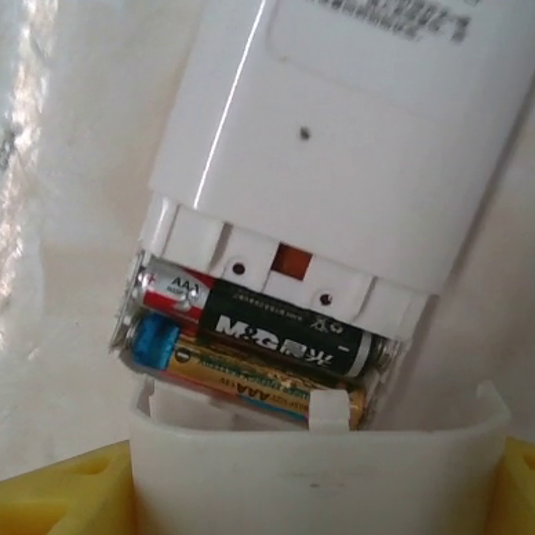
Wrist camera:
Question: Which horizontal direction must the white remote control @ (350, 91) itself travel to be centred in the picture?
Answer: left

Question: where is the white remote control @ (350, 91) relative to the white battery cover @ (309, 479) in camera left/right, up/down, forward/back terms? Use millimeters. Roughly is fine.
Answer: right by 6, then up by 55, then forward by 12

